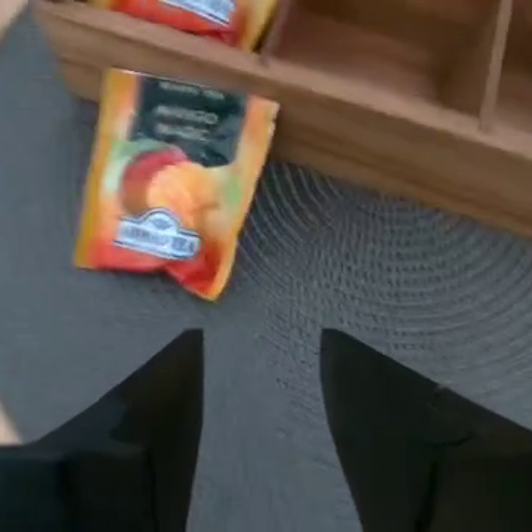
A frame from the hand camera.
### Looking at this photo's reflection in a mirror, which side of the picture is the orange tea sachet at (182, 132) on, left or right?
right

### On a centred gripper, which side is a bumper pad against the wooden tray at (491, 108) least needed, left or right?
left

